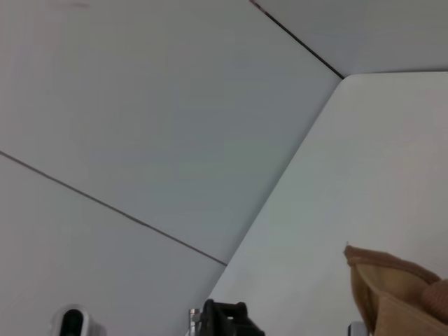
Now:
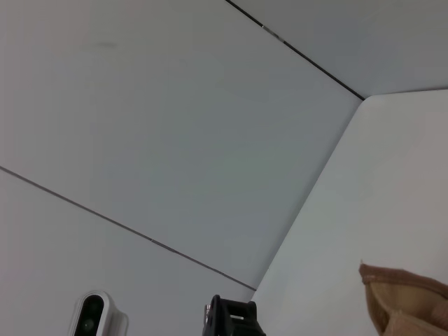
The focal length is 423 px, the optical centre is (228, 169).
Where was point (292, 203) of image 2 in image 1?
[267, 180]
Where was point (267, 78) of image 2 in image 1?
[247, 51]
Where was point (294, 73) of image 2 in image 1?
[275, 47]
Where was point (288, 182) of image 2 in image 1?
[264, 159]
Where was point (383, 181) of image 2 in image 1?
[359, 162]
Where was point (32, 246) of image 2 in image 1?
out of view
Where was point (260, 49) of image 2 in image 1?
[241, 19]
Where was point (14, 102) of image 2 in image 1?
out of view
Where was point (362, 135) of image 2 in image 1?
[340, 114]
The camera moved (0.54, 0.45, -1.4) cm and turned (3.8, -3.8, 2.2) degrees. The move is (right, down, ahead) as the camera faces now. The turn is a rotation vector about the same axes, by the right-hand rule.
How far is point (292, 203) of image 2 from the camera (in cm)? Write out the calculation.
In image 1: (267, 180)
Lens distortion: small
Corrected for the turn = (267, 180) rotated by (-3.8, 3.8, -2.2) degrees = (297, 206)
Disparity in x = 297 − 292 = 5 px, too small to triangulate
Estimated depth ≈ 74.9 cm
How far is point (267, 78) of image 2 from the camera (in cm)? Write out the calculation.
In image 1: (247, 51)
Lens distortion: small
Corrected for the turn = (247, 51) rotated by (-3.8, 3.8, -2.2) degrees = (271, 79)
Disparity in x = 271 − 267 = 4 px, too small to triangulate
Estimated depth ≈ 69.7 cm
